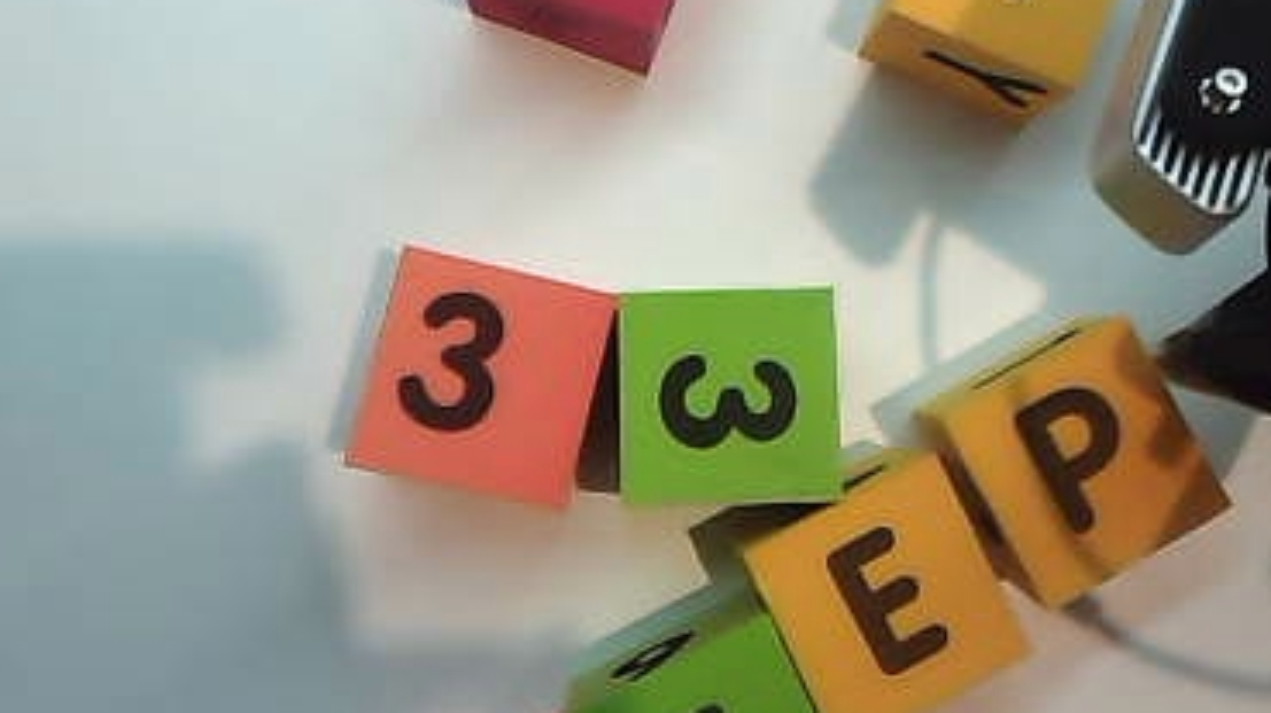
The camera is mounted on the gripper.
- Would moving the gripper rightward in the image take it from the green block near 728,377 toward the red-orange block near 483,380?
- No.
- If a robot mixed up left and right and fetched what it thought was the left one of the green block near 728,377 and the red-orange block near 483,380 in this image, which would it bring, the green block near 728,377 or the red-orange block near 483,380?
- The green block.
